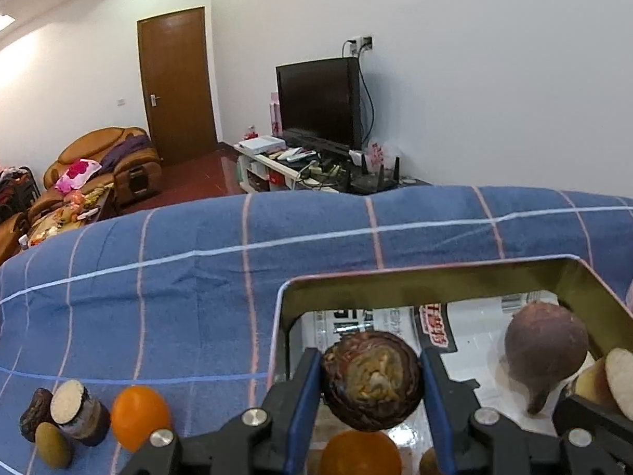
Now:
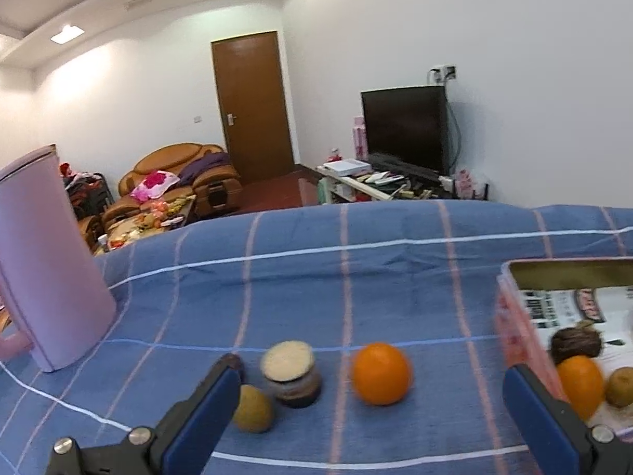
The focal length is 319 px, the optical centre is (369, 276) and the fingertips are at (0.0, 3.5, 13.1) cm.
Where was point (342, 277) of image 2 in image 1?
[138, 299]
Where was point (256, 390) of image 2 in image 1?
[53, 428]
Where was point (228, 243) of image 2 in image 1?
[59, 263]
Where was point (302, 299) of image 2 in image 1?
[108, 324]
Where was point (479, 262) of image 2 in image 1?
[281, 273]
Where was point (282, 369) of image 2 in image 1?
[61, 410]
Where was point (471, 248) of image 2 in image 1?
[272, 255]
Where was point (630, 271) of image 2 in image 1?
[513, 274]
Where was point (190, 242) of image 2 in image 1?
[35, 263]
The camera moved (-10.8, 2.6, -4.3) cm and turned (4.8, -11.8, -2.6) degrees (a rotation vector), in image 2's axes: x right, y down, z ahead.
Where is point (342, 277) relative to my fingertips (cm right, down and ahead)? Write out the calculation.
In image 1: (138, 299)
Lens distortion: too large to triangulate
Depth by eye ≈ 26.3 cm
Right of the camera = (x - centre x) · depth / focal length = (342 - 369) · 26.3 / 319 = -2.2 cm
Down from the camera = (y - centre y) · depth / focal length = (277 - 276) · 26.3 / 319 = 0.1 cm
Offset = (right, down, depth) - fingertips = (-2.2, 0.1, 26.3) - (0.0, 3.5, 13.1) = (-2.2, -3.4, 13.2) cm
Between the fingers? no
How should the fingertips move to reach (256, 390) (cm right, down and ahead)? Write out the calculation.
In image 1: (53, 428)
Lens distortion: too large to triangulate
Depth by eye ≈ 17.3 cm
Right of the camera ≈ -6.7 cm
Down from the camera ≈ 6.7 cm
Offset = (right, down, depth) - fingertips = (-6.7, 6.7, 17.3) - (0.0, 3.5, 13.1) = (-6.7, 3.2, 4.2) cm
Between the fingers? no
